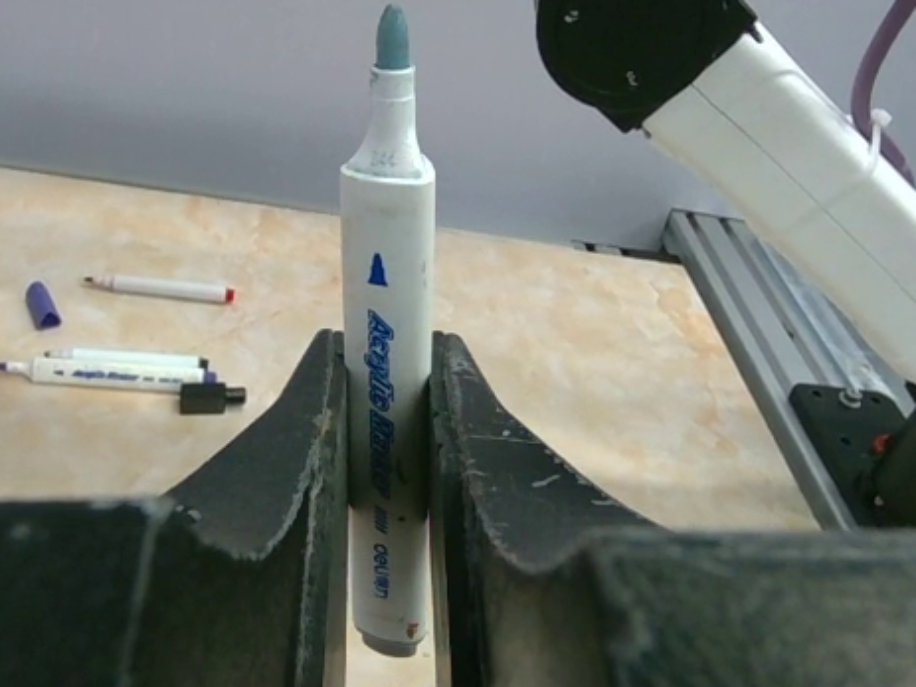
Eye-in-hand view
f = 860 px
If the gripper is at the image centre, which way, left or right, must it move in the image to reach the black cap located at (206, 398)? left
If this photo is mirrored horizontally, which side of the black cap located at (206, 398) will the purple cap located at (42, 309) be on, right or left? right
